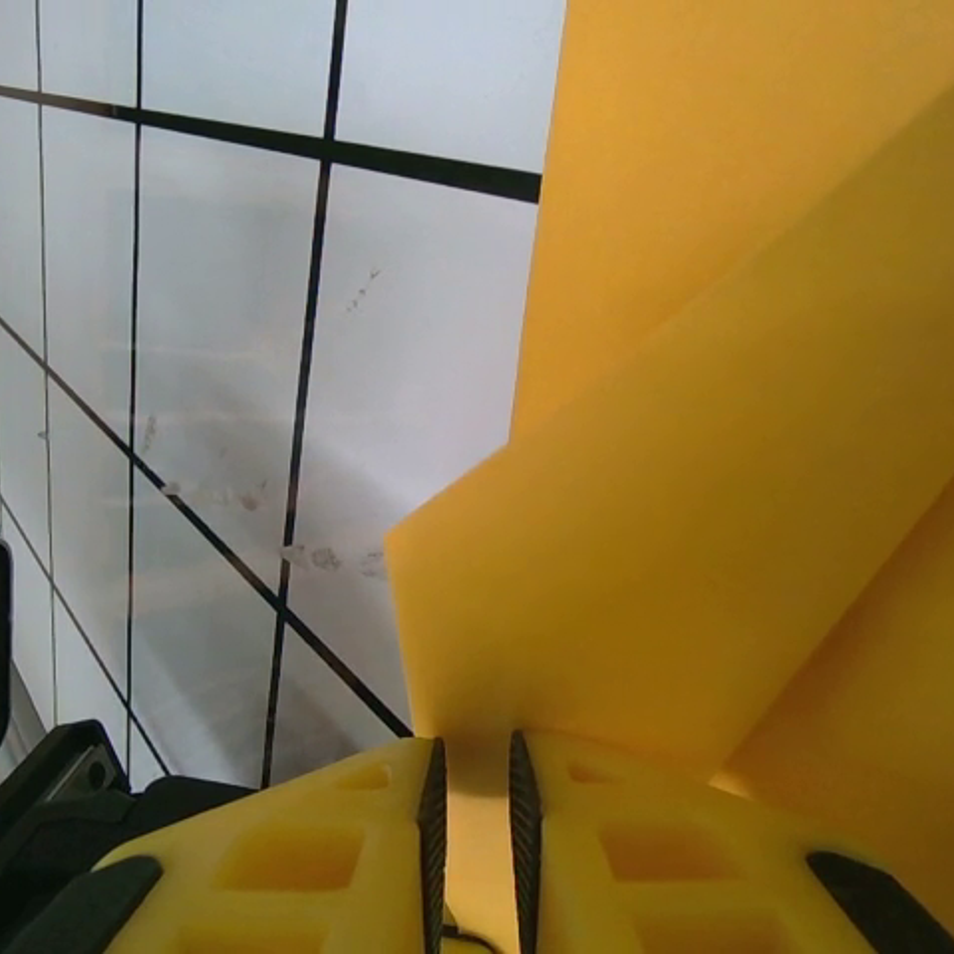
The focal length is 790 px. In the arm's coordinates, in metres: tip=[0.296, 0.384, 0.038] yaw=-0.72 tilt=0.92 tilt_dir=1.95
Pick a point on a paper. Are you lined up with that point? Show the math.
Paper: at (764, 398)
Where the gripper would land if lowered vertically: (482, 774)
Error right in the picture: about 0.031 m
Error up in the picture: about 0.043 m
Picture right, in the arm's axes = (cos(yaw), sin(yaw)) = (cos(-0.72), sin(-0.72)) = (0.752, -0.659)
Picture up, in the arm's axes = (-sin(yaw), cos(yaw)) = (0.659, 0.752)
Move = error right * picture right + error up * picture up = 0.031 * (0.752, -0.659) + 0.043 * (0.659, 0.752) = (0.052, 0.012) m
Target = tip + move = (0.296, 0.384) + (0.052, 0.012) = (0.348, 0.396) m
Distance to move = sqrt(0.052^2 + 0.012^2) = 0.053 m
Lined up (within 0.02 m)? 0.053 >= 0.02, so no
